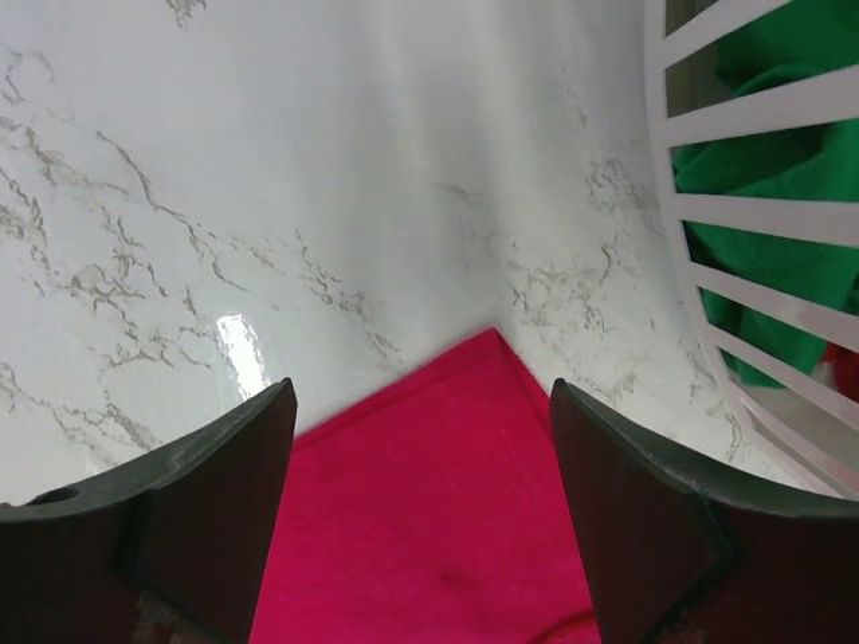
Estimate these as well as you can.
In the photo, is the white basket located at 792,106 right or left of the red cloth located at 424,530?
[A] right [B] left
A
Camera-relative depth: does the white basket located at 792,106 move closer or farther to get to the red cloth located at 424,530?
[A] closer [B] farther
B
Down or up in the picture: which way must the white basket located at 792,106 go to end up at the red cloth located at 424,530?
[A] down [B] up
A
